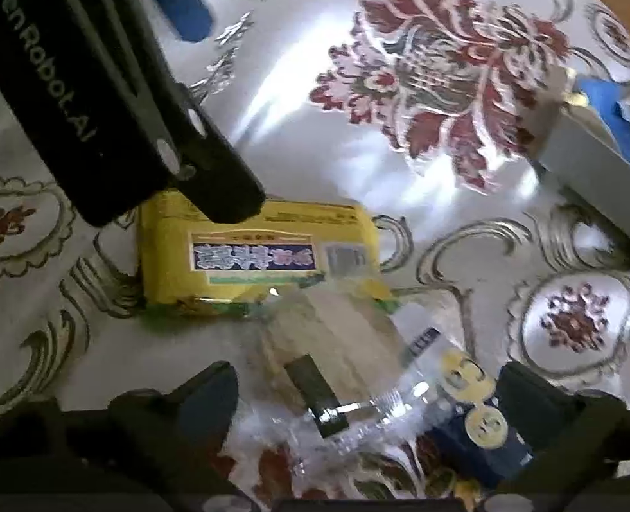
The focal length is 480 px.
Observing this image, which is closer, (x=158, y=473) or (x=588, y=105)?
(x=158, y=473)

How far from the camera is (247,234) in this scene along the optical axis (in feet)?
0.653

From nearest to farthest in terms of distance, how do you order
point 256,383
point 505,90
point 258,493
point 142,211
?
point 258,493 → point 256,383 → point 142,211 → point 505,90

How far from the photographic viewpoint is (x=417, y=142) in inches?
10.24

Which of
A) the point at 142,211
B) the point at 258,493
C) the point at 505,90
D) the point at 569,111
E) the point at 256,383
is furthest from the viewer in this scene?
the point at 505,90

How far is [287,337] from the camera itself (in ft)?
0.540

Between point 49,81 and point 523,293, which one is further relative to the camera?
point 523,293

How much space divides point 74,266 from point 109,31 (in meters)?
0.119

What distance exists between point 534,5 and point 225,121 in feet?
0.837

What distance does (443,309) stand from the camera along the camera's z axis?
0.658 ft

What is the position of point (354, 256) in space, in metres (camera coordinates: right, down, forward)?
(0.017, 0.000, 0.215)

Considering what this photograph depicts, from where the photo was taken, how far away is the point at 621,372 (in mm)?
179

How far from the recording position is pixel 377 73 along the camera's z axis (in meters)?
0.269

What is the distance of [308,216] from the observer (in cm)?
21.4

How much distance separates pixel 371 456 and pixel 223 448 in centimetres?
5.3

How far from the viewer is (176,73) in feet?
0.832

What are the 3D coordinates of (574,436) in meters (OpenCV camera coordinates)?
(0.044, 0.031, 0.070)

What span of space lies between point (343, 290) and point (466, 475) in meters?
0.085

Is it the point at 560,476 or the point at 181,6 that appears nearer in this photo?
the point at 560,476

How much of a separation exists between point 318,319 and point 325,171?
0.099 m

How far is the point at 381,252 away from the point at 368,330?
79 millimetres

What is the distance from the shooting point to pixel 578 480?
0.057m

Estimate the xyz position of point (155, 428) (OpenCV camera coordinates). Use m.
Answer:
(-0.028, 0.030, 0.077)
